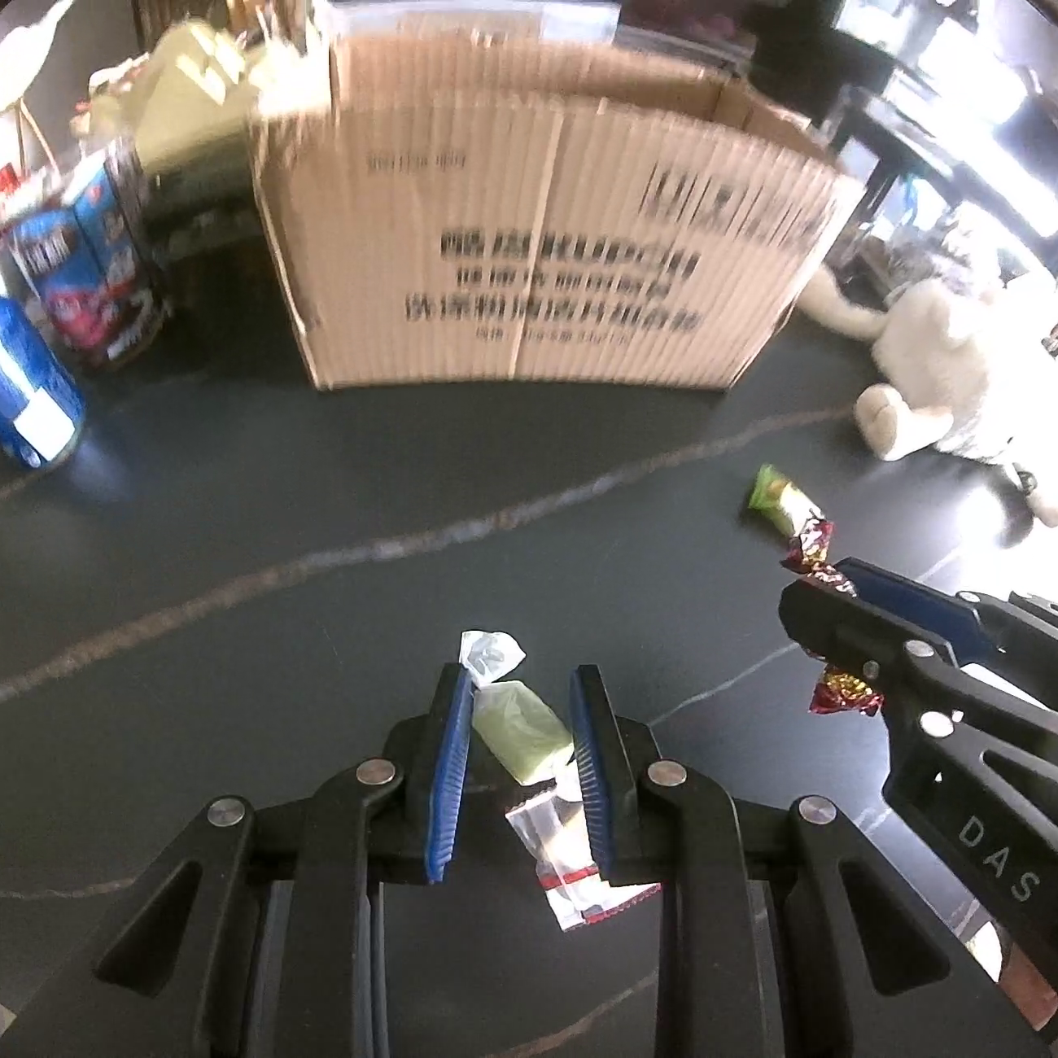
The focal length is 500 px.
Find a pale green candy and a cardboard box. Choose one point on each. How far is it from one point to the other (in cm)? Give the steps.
Pale green candy: pixel (523, 732), depth ≈ 11.7 cm
Cardboard box: pixel (518, 207), depth ≈ 14.8 cm
Difference in the image plane ≈ 16.7 cm
Depth difference = 14.8 − 11.7 = 3.1 cm
Total distance = √(difference in the image plane² + depth difference²) = √(16.7² + 3.1²) = 17.0 cm
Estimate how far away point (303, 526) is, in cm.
21.0
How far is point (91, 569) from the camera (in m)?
0.19
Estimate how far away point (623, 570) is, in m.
0.22
